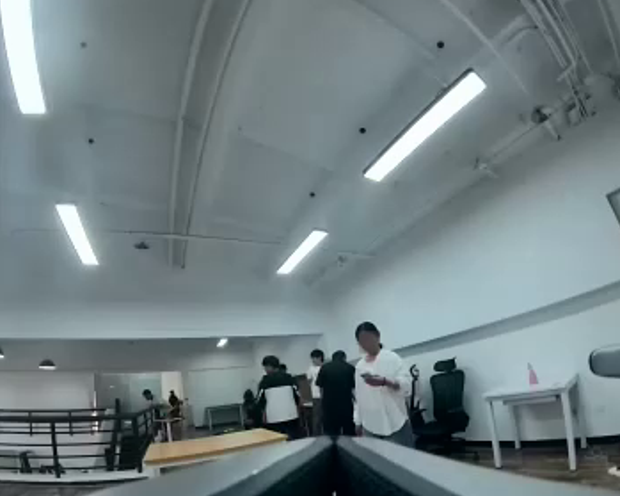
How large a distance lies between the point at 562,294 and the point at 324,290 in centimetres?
380.3

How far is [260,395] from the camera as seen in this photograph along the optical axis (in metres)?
2.94

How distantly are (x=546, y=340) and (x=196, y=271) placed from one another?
459.1 cm

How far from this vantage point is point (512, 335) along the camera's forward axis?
2.09 meters

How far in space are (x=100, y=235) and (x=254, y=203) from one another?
2.15 metres

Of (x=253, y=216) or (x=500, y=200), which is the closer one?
(x=500, y=200)

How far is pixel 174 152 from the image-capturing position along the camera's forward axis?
2.29m

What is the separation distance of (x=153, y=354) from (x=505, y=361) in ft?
18.69

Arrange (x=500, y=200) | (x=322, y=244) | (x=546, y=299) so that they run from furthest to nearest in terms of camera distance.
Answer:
(x=322, y=244) → (x=500, y=200) → (x=546, y=299)

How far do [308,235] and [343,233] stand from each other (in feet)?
3.50

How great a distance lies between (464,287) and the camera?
2.61 m

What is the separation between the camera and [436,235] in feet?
10.01

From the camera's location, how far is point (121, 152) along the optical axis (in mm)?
2287

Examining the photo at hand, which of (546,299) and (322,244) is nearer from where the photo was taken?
(546,299)

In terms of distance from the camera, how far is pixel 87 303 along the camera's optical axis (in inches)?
123.40

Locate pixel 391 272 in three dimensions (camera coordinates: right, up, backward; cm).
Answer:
(113.1, -32.2, -358.1)

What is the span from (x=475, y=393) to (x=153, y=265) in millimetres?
4651

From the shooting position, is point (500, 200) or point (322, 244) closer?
point (500, 200)

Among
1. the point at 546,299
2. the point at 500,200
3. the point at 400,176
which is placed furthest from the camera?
the point at 400,176

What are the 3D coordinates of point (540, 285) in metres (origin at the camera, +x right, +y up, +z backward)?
(2.096, -0.237, -1.921)

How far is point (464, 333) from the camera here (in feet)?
8.38

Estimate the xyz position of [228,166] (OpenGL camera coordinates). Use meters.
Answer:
(-0.807, 0.827, -2.660)

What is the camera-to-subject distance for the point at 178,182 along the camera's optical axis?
105.73 inches
